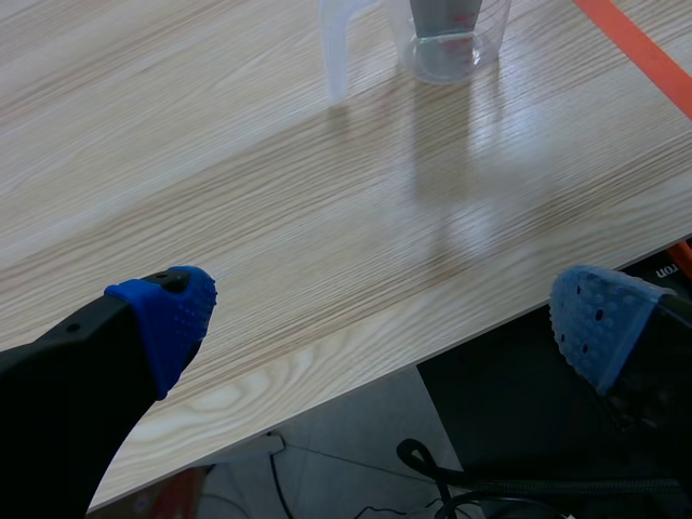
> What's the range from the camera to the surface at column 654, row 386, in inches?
3.2 in
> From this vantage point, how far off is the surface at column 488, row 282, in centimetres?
25.8 cm
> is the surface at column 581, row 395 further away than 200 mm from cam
Yes
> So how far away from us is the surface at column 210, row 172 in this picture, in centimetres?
33.1 cm
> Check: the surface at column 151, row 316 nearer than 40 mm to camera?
No
